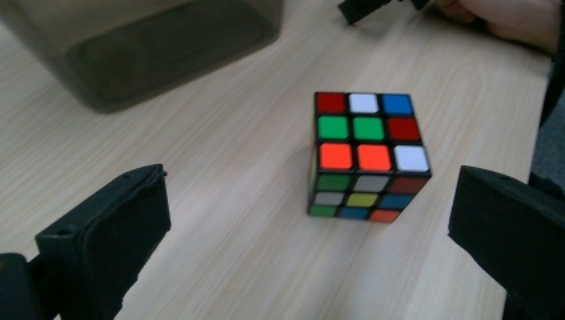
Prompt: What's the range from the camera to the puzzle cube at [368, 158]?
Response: 143 mm

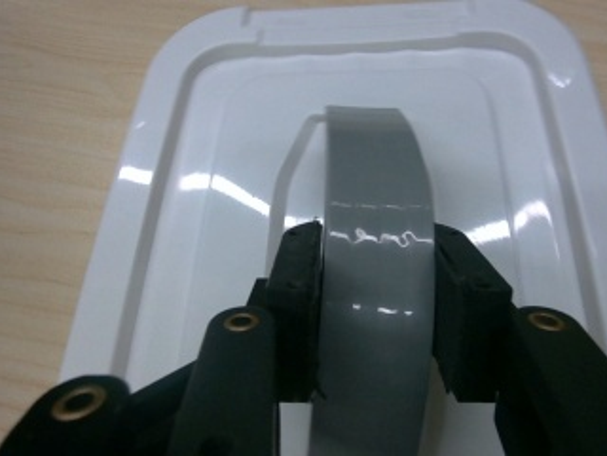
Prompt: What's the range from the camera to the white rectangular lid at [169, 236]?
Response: 152 mm

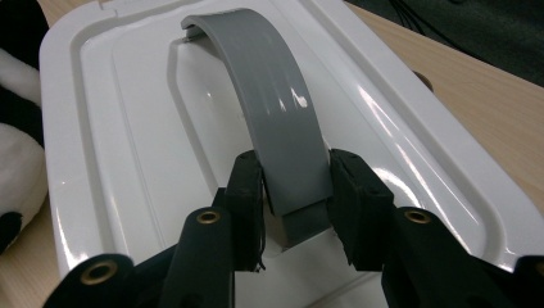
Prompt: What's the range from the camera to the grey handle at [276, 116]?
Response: 99 mm

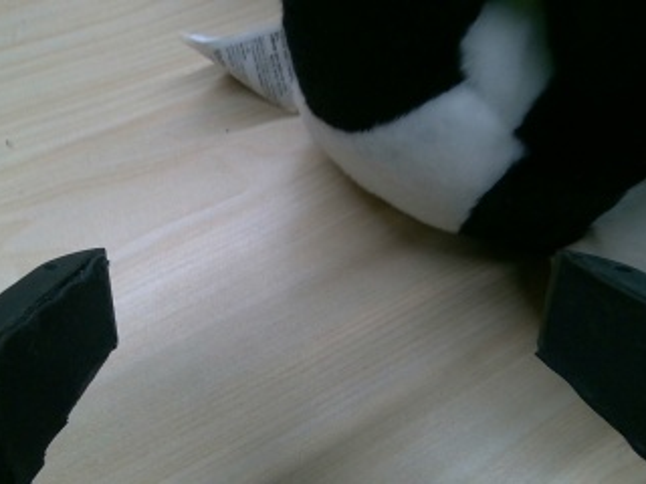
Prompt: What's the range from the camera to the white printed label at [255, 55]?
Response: 181 mm

